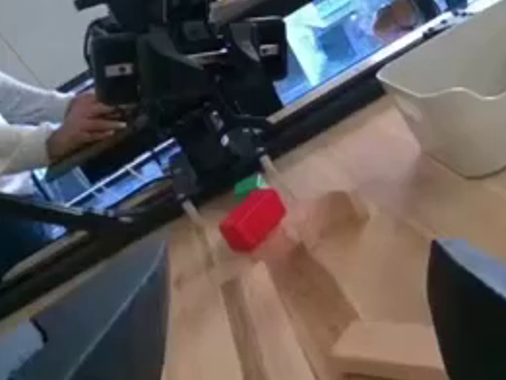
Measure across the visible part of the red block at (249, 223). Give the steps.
Actual span ≈ 6.7 cm
Edge pixels: (229, 244), (278, 195)
Span in pixels = sqrt((278 - 229)^2 + (244 - 195)^2) = 69 px
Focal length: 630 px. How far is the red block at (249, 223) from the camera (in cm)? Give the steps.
Distance = focal length * actual span / span in pixels = 630 * 6.7 / 69 = 61.2 cm
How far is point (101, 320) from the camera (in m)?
0.074
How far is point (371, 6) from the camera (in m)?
3.162
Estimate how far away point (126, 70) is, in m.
0.609
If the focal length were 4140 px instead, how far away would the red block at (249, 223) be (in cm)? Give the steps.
Distance = focal length * actual span / span in pixels = 4140 * 6.7 / 69 = 402.0 cm
